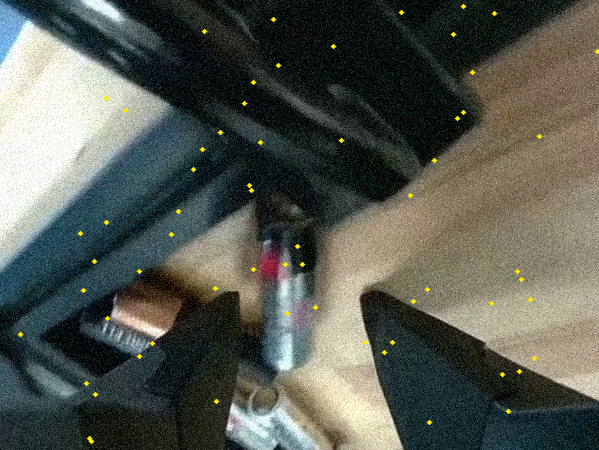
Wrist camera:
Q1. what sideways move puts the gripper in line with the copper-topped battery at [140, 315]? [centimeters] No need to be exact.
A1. I'd say 4 centimeters to the left.

